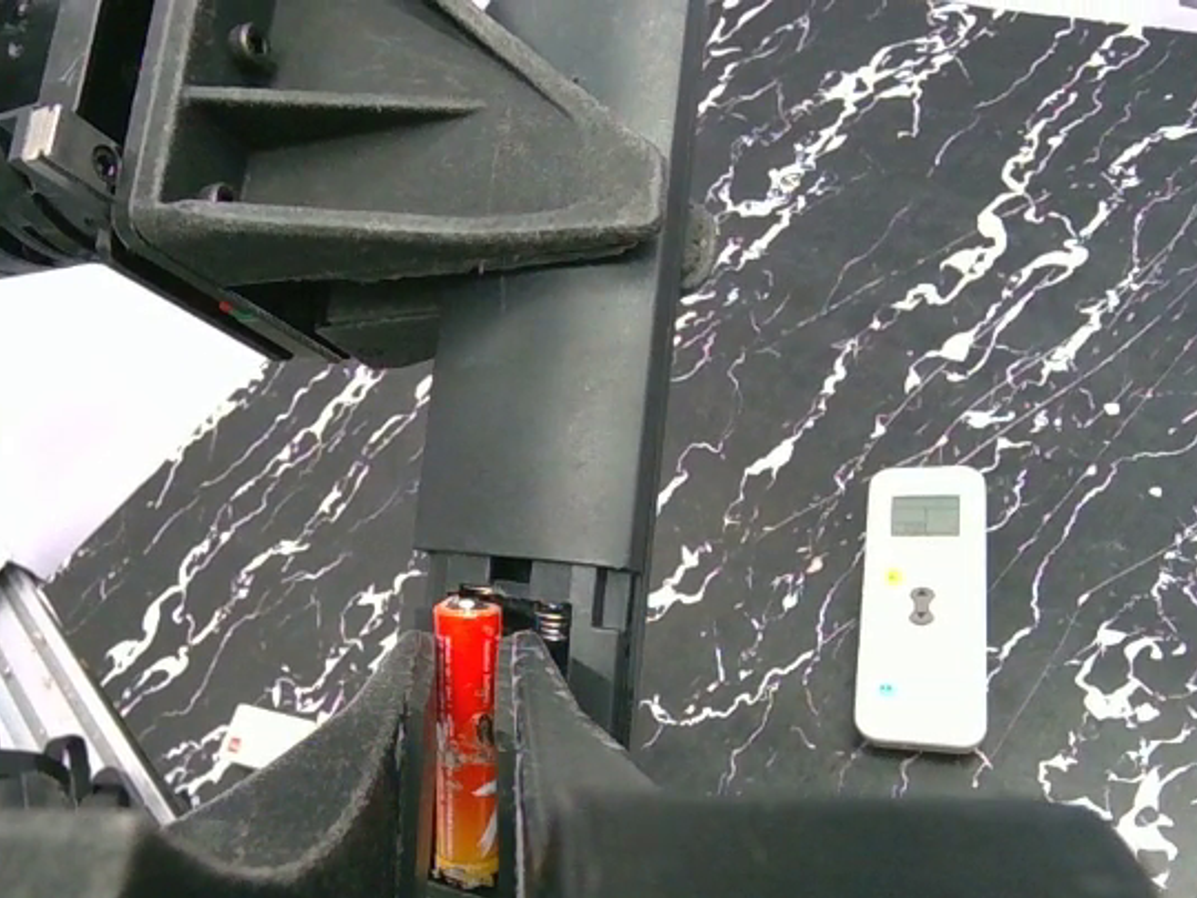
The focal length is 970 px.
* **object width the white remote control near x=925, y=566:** 5.0 cm
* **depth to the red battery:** 13.7 cm
